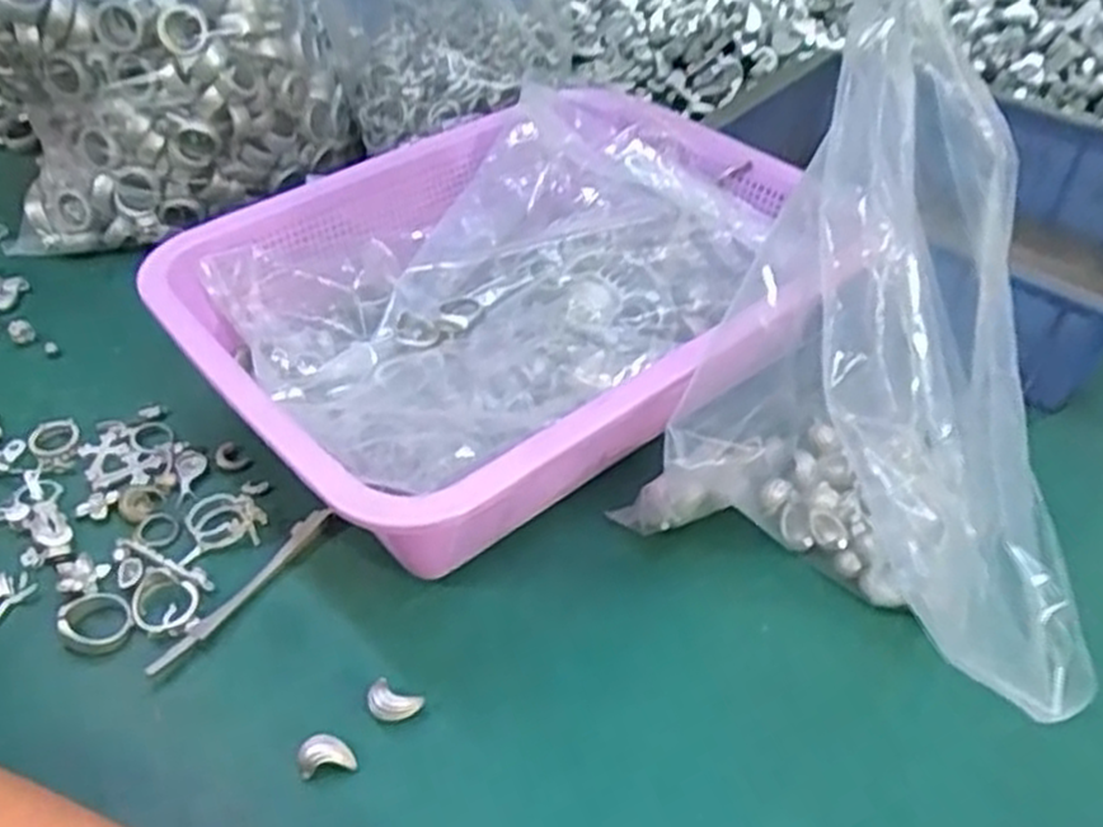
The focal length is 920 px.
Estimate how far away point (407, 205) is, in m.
0.405
